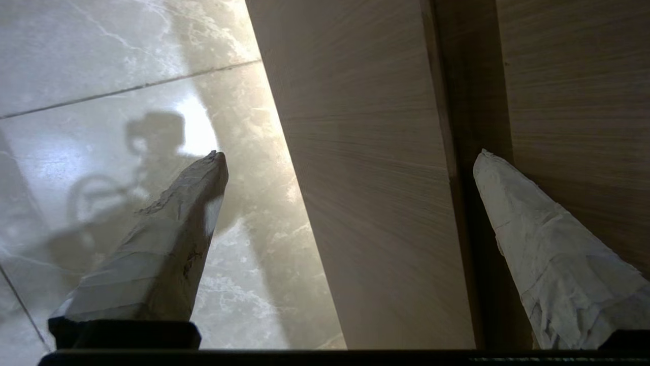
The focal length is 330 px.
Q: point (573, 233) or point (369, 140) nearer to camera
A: Pretty sure it's point (573, 233).
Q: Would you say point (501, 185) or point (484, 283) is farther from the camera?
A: Point (484, 283) lies farther out.
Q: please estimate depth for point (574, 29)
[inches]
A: It's roughly 3.3 in from the lens.
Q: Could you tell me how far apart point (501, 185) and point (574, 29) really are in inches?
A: They're about 1.7 in apart.
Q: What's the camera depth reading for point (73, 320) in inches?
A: Somewhere near 2.4 in.
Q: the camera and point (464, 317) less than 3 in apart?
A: No.
